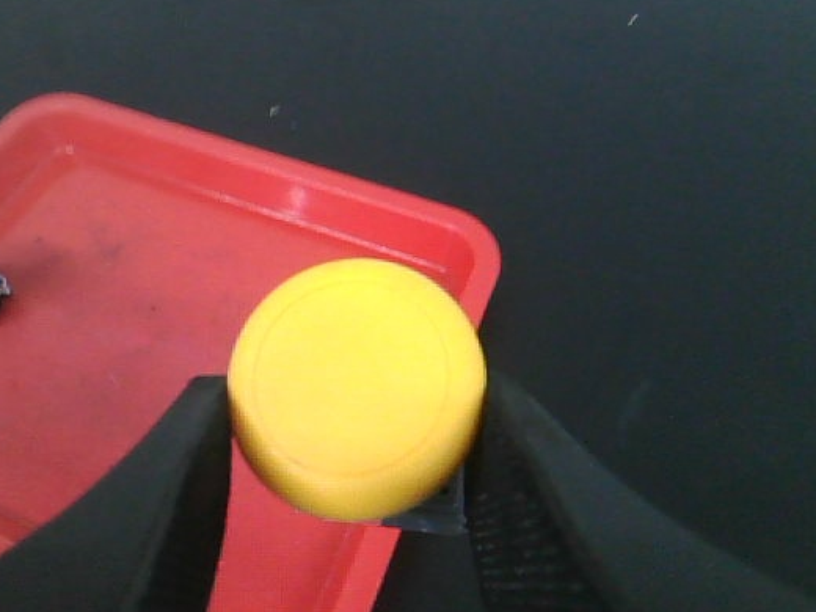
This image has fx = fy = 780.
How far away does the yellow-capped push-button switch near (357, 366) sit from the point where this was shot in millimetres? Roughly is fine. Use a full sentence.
The range from the camera to the yellow-capped push-button switch near (357, 366) is 112 mm.
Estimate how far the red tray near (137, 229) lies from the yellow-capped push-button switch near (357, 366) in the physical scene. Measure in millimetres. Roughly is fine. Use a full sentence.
Measured point to point, the yellow-capped push-button switch near (357, 366) and the red tray near (137, 229) are 396 mm apart.
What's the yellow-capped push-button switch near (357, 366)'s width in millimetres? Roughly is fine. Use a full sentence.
In reality, the yellow-capped push-button switch near (357, 366) is 36 mm wide.
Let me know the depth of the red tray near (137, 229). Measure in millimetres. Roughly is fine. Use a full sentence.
The camera is separated from the red tray near (137, 229) by 484 mm.
